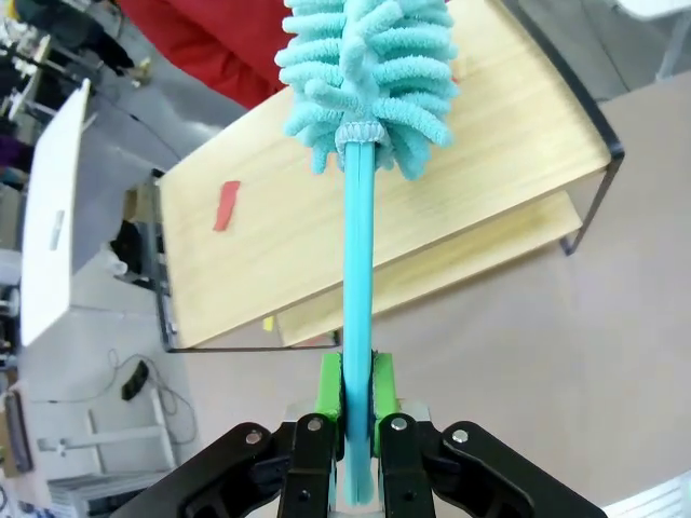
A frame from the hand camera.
- What is the distance between the camera and the spot at pixel [81, 182]? Roughly is fine.
- 2.8 m
- From the camera, how far is the duster at [367, 65]? Roughly is fine.
- 0.1 m
- Tell me whether the spot at pixel [172, 404] is closer to the camera than the spot at pixel [491, 289].
- No
- Please identify which of the spot at pixel [126, 334] and the spot at pixel [21, 229] is nearest the camera.
- The spot at pixel [126, 334]
- Looking at this photo, what's the depth of the spot at pixel [198, 101]? Roughly is fine.
- 2.3 m
